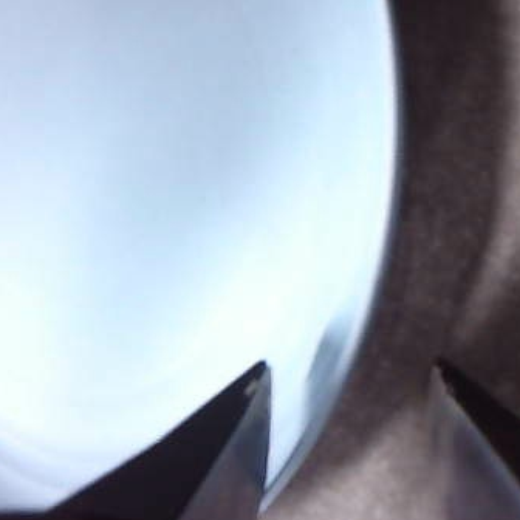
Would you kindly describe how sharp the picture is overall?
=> Blurry and soft
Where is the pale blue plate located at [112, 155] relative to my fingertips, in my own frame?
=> Left 0.056 m, up 0.033 m, forward 0.042 m
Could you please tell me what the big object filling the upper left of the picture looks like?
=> A pale, rounded dish or plate
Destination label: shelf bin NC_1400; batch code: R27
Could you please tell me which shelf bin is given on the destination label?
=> NC_1400
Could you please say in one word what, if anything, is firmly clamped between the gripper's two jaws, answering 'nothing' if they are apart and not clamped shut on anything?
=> Nothing
